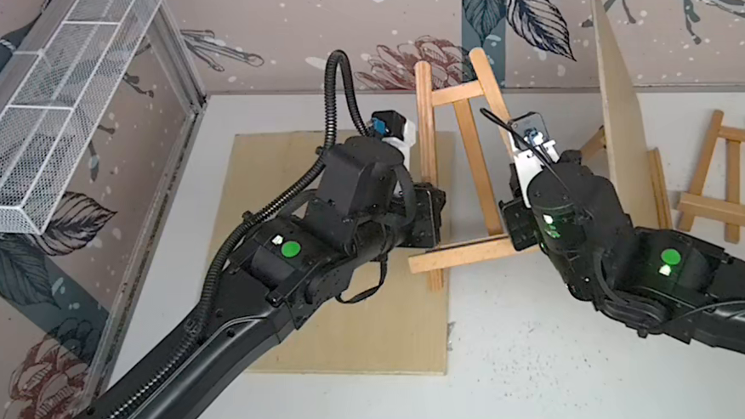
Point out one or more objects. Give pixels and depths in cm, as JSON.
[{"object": "white wire mesh basket", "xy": [8, 186], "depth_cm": 70.6}]
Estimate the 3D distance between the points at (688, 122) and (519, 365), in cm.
56.8
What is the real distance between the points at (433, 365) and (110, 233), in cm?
56.5
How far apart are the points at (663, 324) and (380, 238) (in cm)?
26.6
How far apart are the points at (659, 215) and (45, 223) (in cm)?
82.9
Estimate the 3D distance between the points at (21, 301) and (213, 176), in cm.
36.7
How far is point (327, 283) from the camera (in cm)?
51.2
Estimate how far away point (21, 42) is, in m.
0.80
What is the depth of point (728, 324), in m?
0.47
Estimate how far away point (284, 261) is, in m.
0.50
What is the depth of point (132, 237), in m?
1.07
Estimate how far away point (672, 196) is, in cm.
101.8
